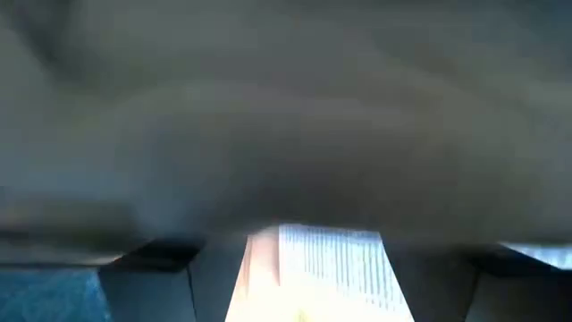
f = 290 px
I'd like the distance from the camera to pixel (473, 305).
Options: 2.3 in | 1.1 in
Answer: 2.3 in
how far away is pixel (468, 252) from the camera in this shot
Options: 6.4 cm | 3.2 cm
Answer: 6.4 cm
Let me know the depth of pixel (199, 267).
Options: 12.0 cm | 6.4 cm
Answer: 6.4 cm
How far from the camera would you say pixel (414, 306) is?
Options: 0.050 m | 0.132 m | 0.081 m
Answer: 0.081 m
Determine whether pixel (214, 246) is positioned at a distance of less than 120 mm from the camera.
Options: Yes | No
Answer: Yes
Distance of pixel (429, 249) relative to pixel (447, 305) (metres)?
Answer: 0.013 m
